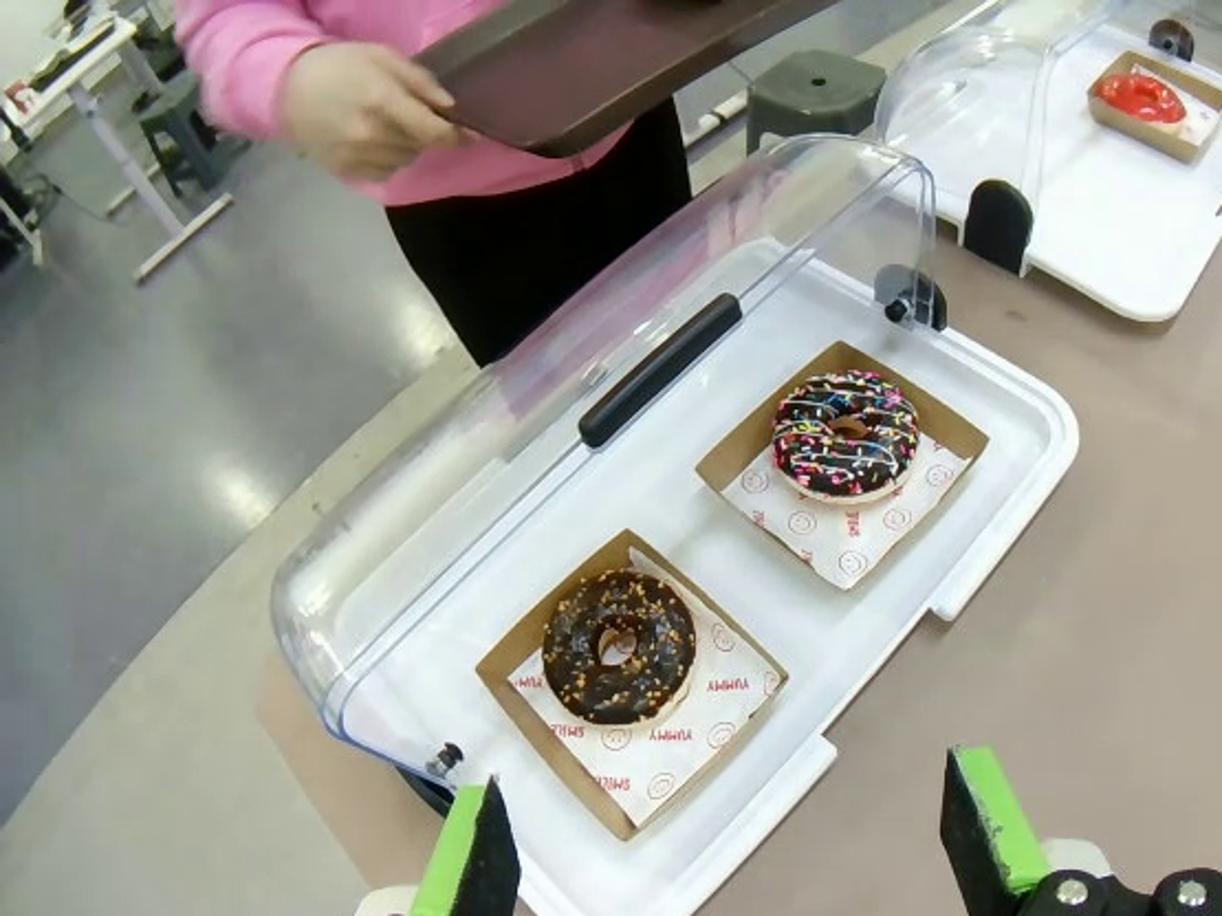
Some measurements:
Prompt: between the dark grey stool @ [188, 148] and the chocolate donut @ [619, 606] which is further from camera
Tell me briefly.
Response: It would be the dark grey stool.

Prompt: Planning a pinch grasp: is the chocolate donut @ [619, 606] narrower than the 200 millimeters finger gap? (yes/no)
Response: Yes

